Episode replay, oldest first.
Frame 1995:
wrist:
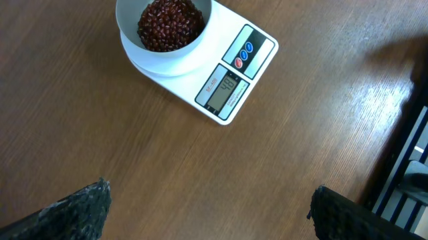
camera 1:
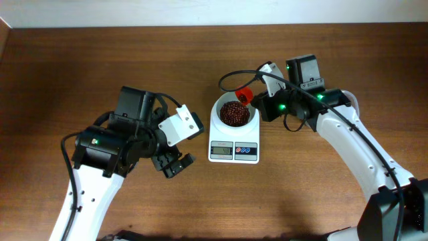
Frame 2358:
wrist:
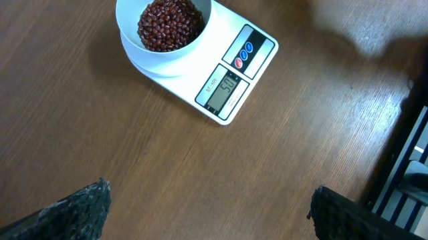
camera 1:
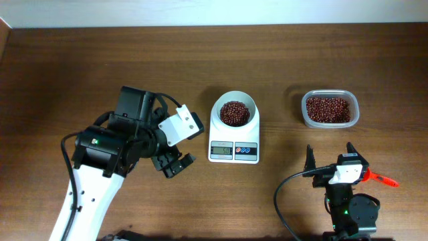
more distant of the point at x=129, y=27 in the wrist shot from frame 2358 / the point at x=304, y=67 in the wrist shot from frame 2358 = the point at x=304, y=67 in the wrist shot from frame 2358
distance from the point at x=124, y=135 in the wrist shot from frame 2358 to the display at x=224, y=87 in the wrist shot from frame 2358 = 17.1 centimeters
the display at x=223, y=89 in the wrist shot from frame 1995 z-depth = 31.9 centimeters
